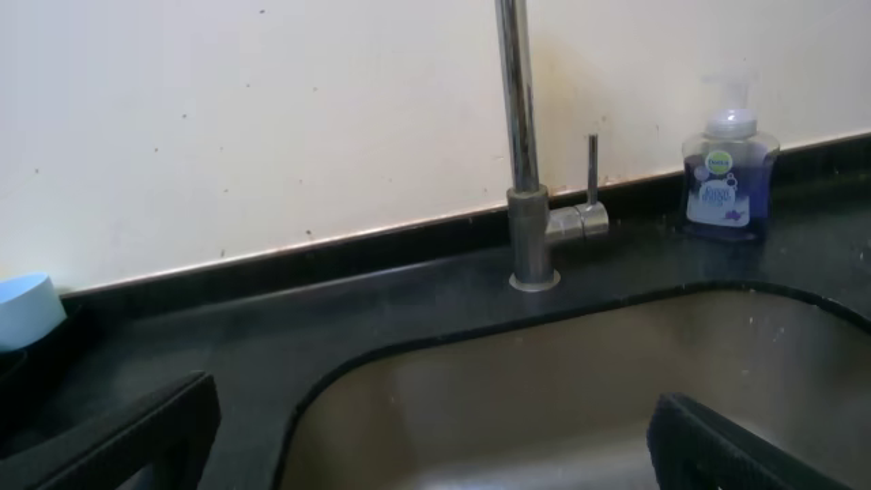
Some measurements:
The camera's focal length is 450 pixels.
Does a tool sliding straight from the faucet near column 524, row 162 to the soap bottle near column 731, row 173 move toward the image's left edge?
(1) yes (2) no
-> 2
If I want a cropped picture showing the faucet near column 524, row 162 without the soap bottle near column 731, row 173, should I cut from the right or left side?
(1) right (2) left
-> 1
